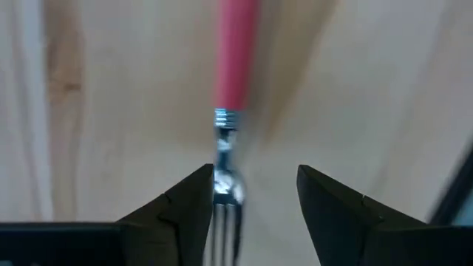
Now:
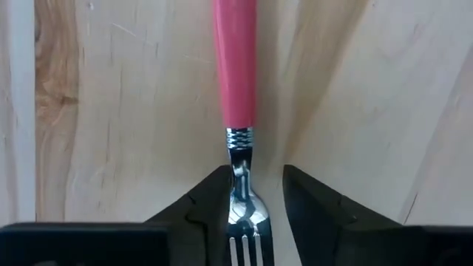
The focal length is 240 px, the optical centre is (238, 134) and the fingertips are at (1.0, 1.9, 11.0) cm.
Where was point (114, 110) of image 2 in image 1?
[112, 93]
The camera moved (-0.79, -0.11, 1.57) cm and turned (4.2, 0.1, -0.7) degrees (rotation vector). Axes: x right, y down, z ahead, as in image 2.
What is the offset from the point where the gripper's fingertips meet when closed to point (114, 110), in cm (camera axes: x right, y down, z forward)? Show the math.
Same point in image 1: (112, 93)
Lens distortion: small
Corrected for the turn = (112, 93) rotated by (-4.2, -0.1, 0.7) degrees = (113, 109)
Shift in x = 113 - 114 = -1 px, too small to triangulate
Depth: about 9.2 cm
Right of the camera = (x - centre x) * depth / focal length = (114 - 238) * 9.2 / 240 = -4.8 cm
Down from the camera = (y - centre y) * depth / focal length = (110 - 134) * 9.2 / 240 = -0.9 cm
From the fingertips = (right, down, depth) - fingertips = (-4.8, -0.9, 9.2) - (1.0, 1.9, 11.0) = (-5.8, -2.8, -1.8) cm
Between the fingers? no
